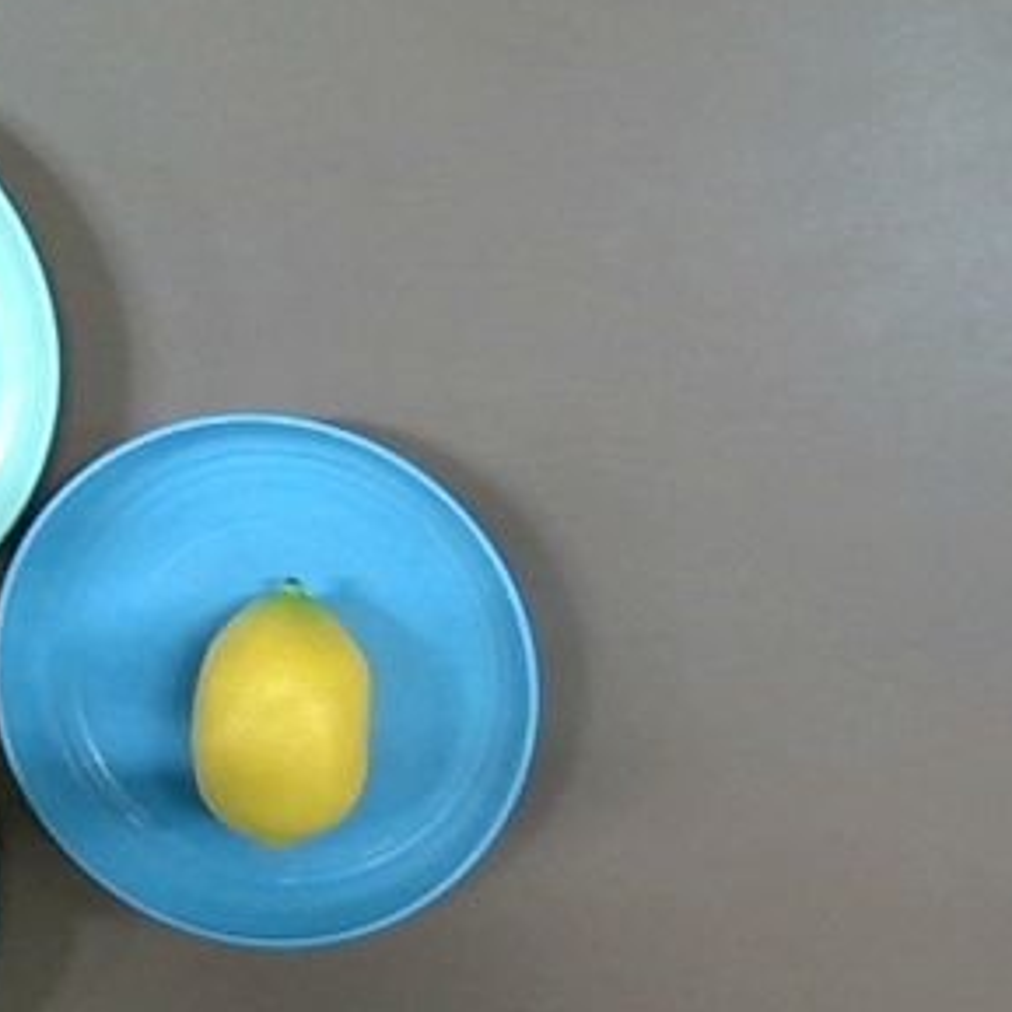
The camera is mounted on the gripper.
What's the real length of the lemon, longest dimension? I need it in cm.
Answer:
8.9cm
Does the lemon measure wider than 2.5cm across? Yes or no?
Answer:
Yes
